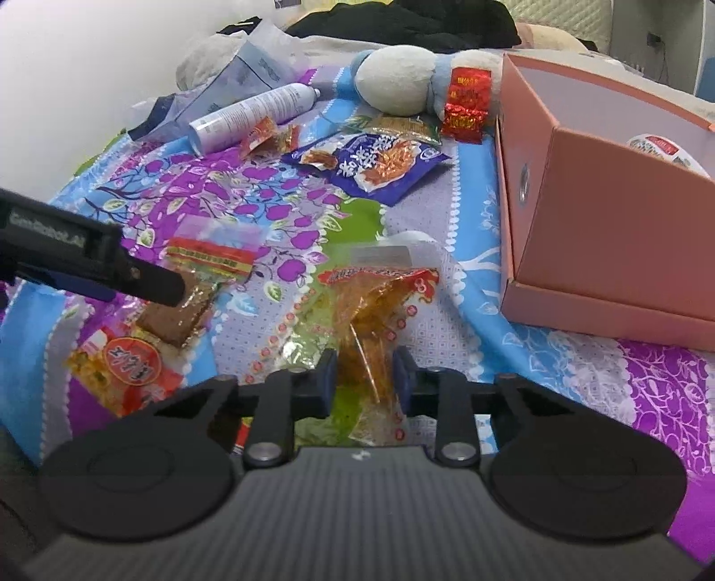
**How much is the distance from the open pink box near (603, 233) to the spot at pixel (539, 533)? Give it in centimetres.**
~14.2 cm

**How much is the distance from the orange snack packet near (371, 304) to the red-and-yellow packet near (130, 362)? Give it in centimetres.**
~16.1 cm

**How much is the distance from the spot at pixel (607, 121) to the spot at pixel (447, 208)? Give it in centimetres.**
~28.1 cm

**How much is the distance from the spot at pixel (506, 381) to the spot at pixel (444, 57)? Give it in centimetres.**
~44.7 cm

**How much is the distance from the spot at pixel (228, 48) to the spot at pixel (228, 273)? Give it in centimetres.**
~84.6 cm

